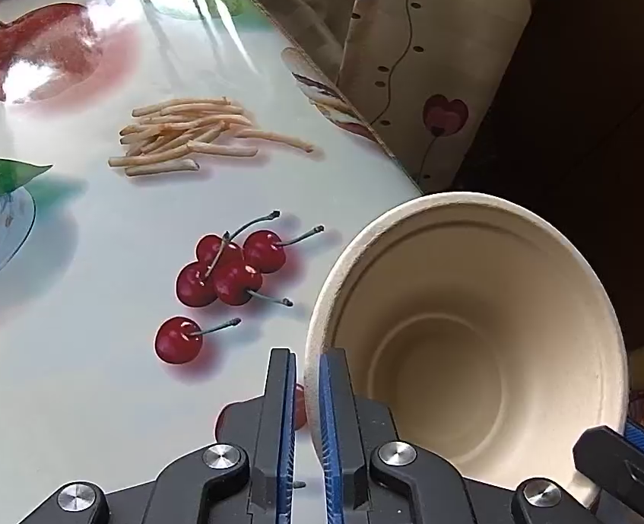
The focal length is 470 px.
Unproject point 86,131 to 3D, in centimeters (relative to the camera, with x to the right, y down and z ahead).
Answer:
(-10.8, -6.0, 19.0)

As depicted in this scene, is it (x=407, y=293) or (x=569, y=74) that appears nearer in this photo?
(x=407, y=293)

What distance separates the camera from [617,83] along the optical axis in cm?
61.9

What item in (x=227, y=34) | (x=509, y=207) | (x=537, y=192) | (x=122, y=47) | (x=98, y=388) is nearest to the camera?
(x=98, y=388)

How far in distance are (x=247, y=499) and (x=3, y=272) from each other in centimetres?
13.8

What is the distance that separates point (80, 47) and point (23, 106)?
50 millimetres

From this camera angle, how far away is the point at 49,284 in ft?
0.514

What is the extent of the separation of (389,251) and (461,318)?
0.052m

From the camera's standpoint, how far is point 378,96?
38.6cm

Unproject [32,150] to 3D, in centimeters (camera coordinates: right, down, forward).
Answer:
(-12.9, -4.9, 17.7)

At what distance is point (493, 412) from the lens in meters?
0.181

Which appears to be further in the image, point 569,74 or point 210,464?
point 569,74

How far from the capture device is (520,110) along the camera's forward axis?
76.7 cm

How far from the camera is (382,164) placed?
0.783ft

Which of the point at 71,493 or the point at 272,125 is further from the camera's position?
the point at 272,125

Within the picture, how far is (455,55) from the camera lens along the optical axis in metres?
0.361

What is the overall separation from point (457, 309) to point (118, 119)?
0.174 m

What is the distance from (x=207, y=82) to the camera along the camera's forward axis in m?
0.222

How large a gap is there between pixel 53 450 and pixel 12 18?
23.9cm

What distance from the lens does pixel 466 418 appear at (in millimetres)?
181

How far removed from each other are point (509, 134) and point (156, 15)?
2.399ft

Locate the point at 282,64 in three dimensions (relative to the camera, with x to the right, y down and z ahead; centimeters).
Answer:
(-2.1, -11.0, 24.3)

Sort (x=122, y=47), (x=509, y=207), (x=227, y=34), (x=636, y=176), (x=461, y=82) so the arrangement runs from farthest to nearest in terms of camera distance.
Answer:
1. (x=636, y=176)
2. (x=461, y=82)
3. (x=227, y=34)
4. (x=122, y=47)
5. (x=509, y=207)
